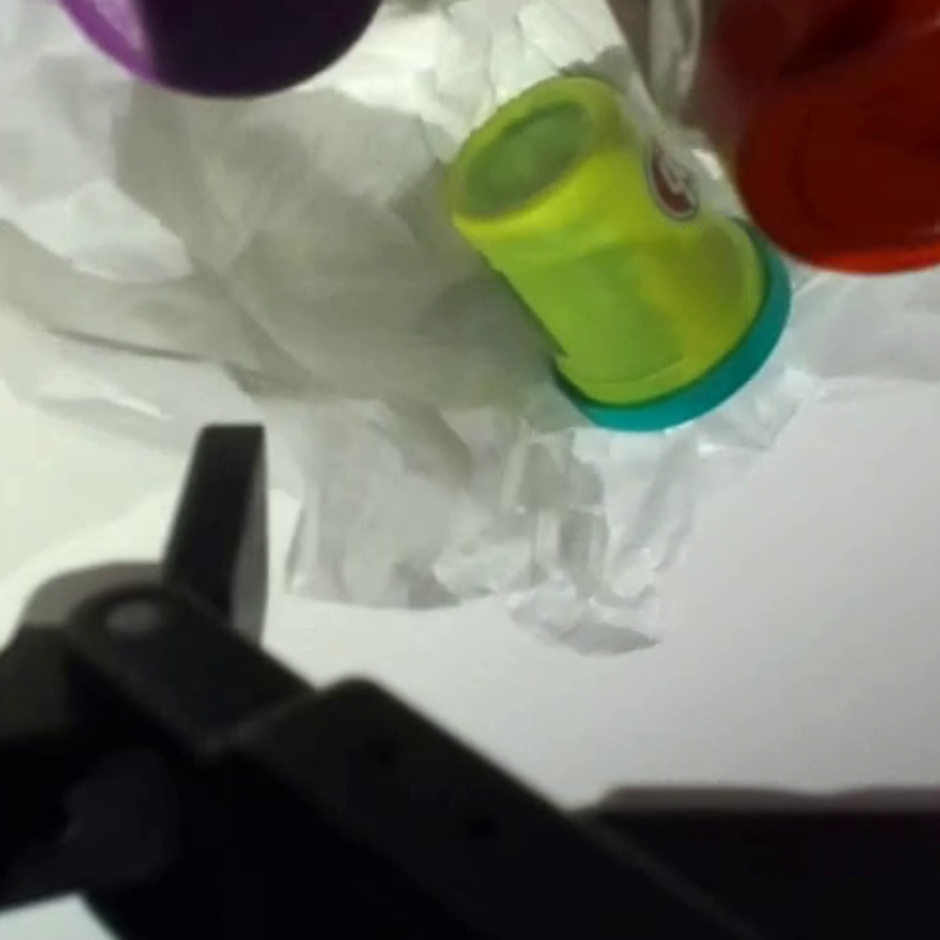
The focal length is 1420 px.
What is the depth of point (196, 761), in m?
0.10
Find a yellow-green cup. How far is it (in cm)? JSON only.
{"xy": [648, 279], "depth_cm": 25.5}
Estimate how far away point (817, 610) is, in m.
0.45
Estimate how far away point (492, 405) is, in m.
0.25
